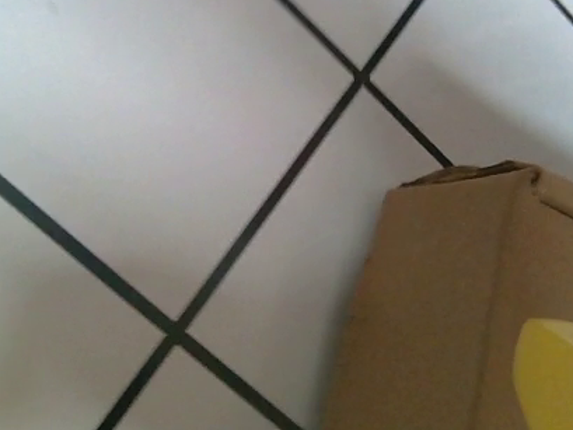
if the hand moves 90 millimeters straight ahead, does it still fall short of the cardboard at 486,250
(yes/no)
no
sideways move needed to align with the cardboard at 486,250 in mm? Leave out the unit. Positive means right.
58
